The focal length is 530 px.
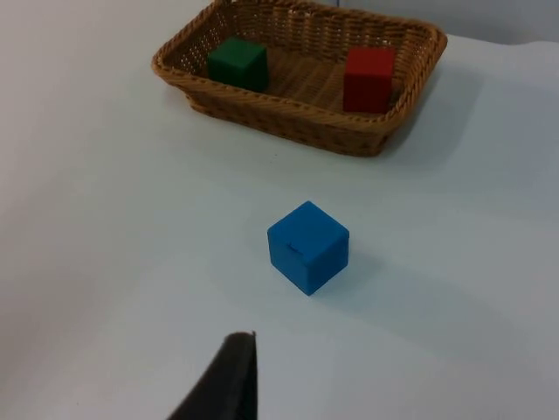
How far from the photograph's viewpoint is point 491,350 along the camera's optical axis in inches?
16.29

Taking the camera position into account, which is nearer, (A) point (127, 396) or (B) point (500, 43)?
(A) point (127, 396)

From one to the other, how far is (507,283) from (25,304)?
415 millimetres

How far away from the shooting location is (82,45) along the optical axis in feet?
2.450

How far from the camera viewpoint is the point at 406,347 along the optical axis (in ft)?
1.376

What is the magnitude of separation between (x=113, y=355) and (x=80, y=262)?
0.108 metres

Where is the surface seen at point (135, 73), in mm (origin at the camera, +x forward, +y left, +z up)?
(692, 184, 195)

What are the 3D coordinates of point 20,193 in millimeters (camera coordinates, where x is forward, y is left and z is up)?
(561, 269, 33)

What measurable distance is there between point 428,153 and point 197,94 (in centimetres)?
25.9

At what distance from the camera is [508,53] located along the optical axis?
66.8 centimetres

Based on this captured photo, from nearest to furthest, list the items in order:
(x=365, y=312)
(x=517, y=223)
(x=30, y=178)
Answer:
(x=365, y=312) < (x=517, y=223) < (x=30, y=178)

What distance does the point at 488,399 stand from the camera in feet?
1.277

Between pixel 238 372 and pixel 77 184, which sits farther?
pixel 77 184

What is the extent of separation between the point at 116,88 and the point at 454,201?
43.1 centimetres

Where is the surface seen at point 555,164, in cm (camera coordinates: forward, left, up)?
(53.9, -27.8, 6.1)

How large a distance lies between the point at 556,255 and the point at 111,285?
39.2 centimetres

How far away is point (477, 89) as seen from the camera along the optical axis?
62.5 cm

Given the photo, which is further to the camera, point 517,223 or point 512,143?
point 512,143

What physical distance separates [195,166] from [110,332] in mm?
203

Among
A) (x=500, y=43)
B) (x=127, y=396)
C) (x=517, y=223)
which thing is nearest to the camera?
(x=127, y=396)

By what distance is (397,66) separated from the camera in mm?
629

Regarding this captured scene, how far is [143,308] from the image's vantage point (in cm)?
46.0

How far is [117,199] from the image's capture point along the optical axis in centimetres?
54.7
